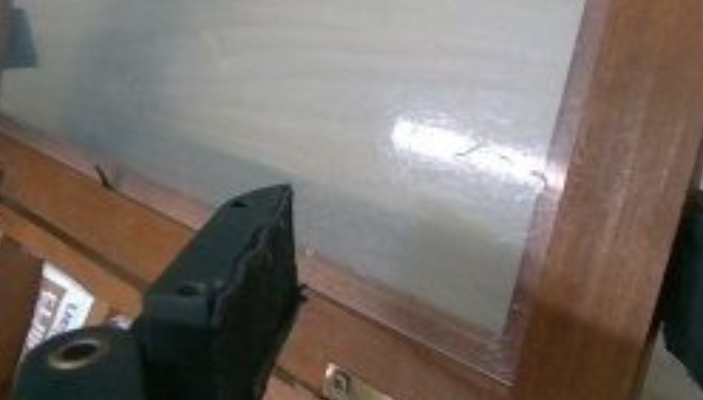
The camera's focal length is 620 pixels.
Quick sanity check: the point at (282, 4) more than 100 mm out from the camera?
yep
Which is nearer to us in this shot, the point at (197, 381) or the point at (488, 177)? Tell me briefly.
That's the point at (197, 381).
Give me the depth of the point at (520, 211). Report lengths in millimeters. Tell me briefly.
Around 165 mm.
Using depth, how far is the point at (197, 381) from the point at (80, 251) in millimeters? Tell me briefly.
About 125 mm.
